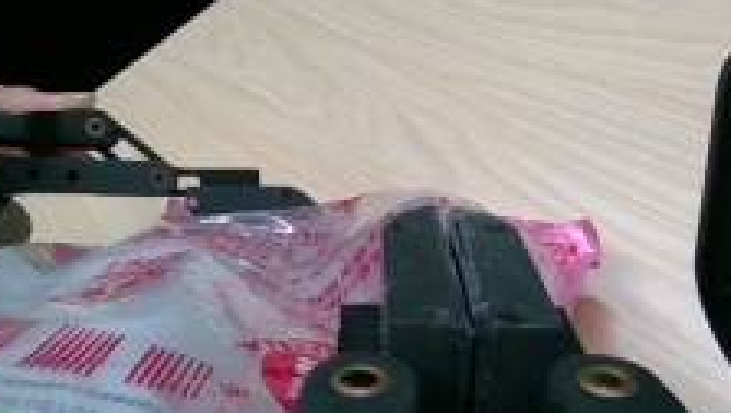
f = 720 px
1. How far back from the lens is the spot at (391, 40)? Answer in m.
0.420 meters
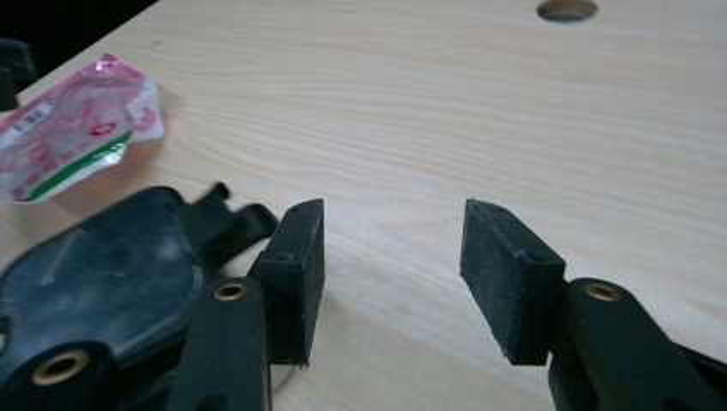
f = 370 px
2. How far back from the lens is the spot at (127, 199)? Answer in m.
0.150 meters
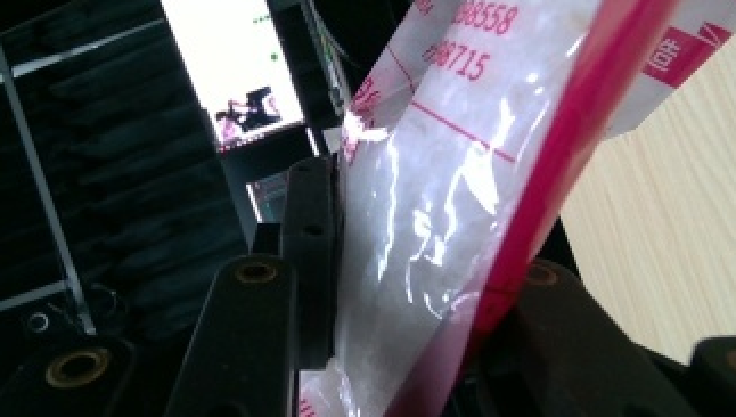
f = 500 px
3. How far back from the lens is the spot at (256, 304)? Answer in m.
0.068 meters
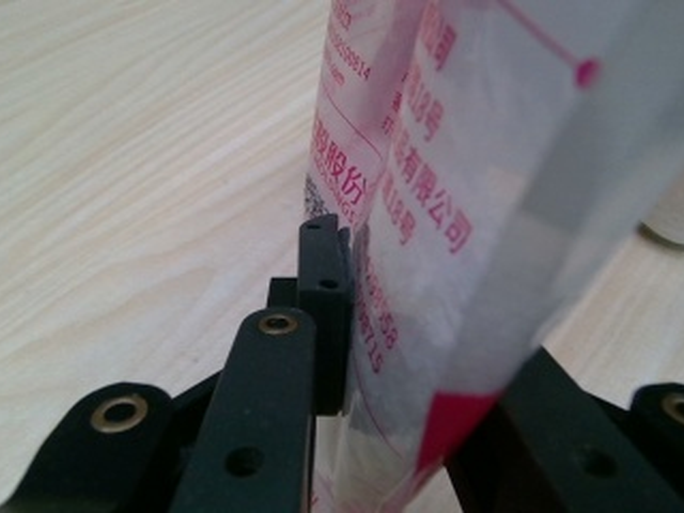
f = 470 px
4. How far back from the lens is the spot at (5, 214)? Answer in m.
0.178 meters
